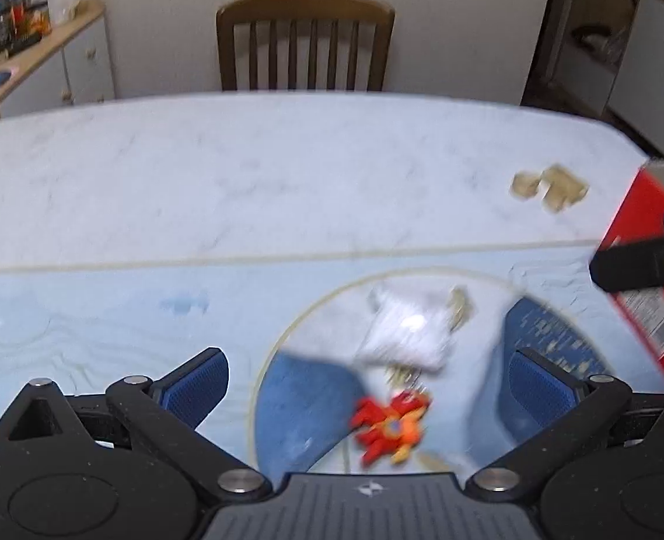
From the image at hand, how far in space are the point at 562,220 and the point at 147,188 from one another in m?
0.405

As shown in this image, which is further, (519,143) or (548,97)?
(548,97)

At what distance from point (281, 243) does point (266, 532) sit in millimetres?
301

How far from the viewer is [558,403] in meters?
0.100

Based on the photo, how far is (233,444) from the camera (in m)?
0.228

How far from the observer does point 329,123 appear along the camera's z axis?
48.7 cm

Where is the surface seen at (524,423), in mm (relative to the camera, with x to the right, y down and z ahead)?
(117, 97, 241)

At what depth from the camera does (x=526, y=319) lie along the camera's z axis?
30.0 cm

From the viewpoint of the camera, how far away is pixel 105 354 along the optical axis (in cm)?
26.2

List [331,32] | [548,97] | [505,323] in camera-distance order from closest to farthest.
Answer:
[505,323] → [331,32] → [548,97]

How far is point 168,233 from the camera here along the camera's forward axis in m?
0.346

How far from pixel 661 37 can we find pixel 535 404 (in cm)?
258.9

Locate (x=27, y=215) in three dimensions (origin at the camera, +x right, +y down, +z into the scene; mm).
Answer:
(-304, -49, 354)

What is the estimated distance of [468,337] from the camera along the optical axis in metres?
0.288

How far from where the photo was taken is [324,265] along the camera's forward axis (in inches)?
13.00

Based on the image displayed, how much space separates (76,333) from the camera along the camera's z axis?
271 millimetres

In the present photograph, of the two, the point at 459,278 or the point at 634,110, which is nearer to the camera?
the point at 459,278

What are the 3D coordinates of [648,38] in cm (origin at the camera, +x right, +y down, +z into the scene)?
(173.9, -127.7, 169.5)

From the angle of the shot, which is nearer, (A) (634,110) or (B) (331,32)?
(B) (331,32)

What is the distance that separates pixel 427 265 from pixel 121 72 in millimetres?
1143

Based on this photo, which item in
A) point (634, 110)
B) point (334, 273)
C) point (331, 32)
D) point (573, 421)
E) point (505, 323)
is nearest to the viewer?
point (573, 421)

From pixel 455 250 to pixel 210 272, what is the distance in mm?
195

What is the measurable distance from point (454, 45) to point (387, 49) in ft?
0.871
